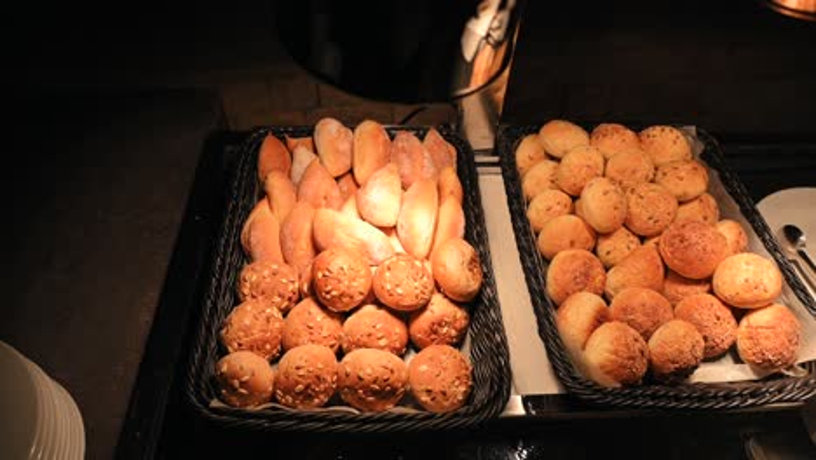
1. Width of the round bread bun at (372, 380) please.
To grasp the round bread bun at (372, 380), the gripper must open about 6.7cm.
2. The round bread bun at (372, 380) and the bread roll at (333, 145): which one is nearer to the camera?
Looking at the round bread bun at (372, 380) and the bread roll at (333, 145), what sits nearer the lens is the round bread bun.
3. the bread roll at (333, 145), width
A grasp on the bread roll at (333, 145) requires a jaw opening of about 4.5cm.
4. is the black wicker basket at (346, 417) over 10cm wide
yes
